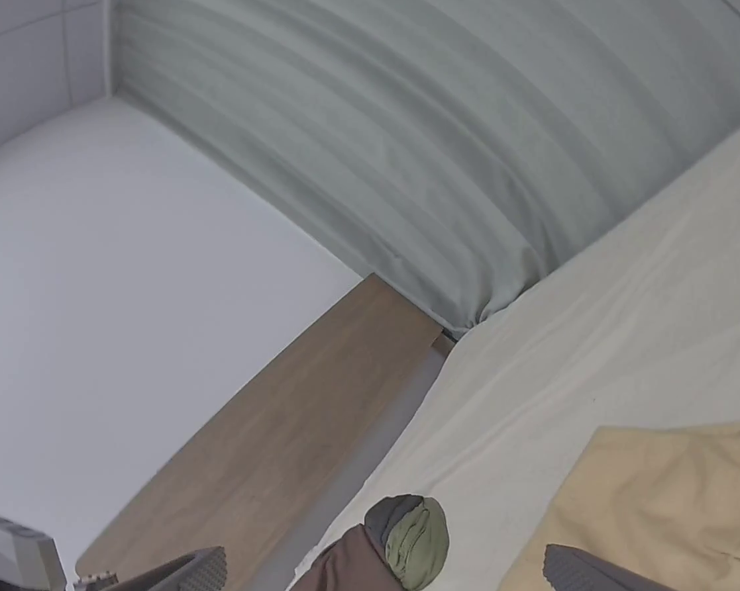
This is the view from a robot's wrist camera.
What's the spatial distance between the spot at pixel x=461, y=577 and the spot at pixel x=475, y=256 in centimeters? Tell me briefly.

About 106.2 centimeters.

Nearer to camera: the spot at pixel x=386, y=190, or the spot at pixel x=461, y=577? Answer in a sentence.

The spot at pixel x=461, y=577 is the nearer one.

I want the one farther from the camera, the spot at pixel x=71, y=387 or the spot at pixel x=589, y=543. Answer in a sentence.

The spot at pixel x=71, y=387 is further.

